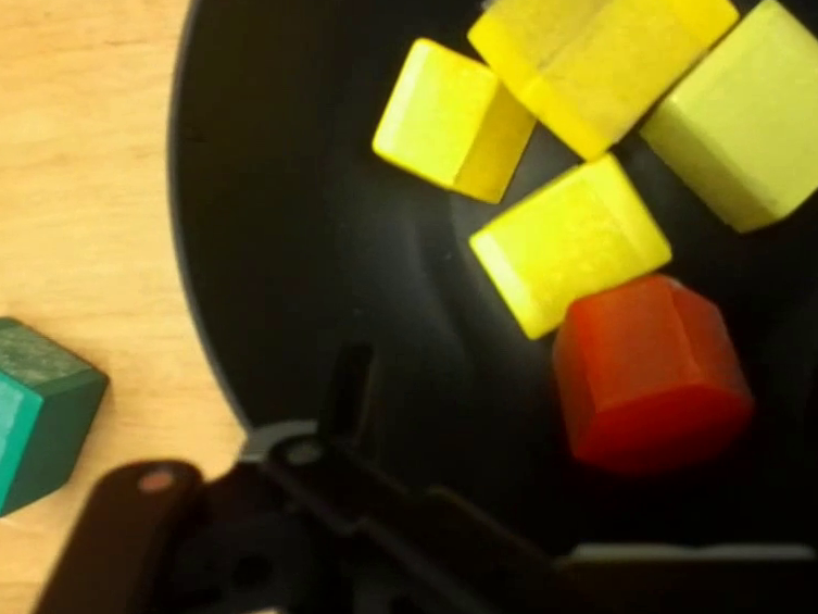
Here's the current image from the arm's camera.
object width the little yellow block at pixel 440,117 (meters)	0.034
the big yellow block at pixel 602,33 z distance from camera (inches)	6.2
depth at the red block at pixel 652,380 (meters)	0.150
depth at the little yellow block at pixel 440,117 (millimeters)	173
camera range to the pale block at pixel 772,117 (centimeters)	15.7
